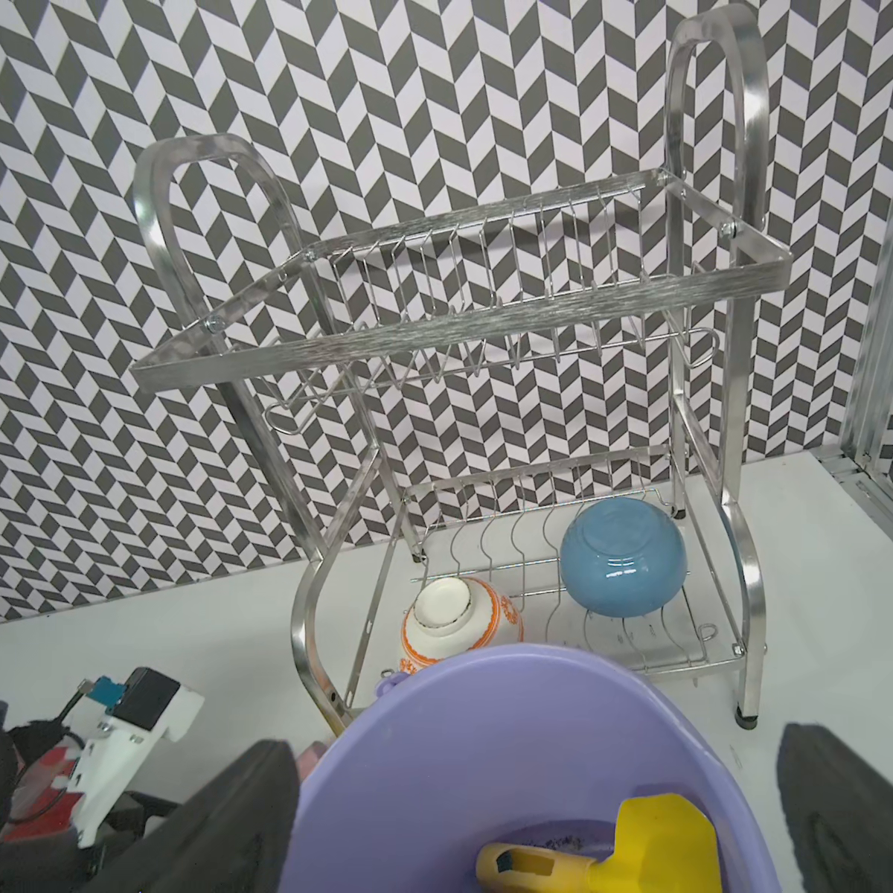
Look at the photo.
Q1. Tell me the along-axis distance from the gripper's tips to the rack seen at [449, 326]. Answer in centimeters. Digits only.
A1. 14.4

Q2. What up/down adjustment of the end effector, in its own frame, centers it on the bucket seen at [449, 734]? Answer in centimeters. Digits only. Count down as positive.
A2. 15.6

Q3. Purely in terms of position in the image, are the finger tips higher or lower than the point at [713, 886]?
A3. higher

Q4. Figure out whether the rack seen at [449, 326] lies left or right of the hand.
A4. left

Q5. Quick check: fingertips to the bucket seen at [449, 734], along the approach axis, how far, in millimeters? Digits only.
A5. 120

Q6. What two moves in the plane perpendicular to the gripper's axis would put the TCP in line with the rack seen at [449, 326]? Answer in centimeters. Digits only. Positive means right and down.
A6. (-2.4, -4.5)

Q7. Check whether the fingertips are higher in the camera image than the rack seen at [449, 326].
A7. no

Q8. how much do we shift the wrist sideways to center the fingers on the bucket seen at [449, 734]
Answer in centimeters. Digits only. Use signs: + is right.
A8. -3.1

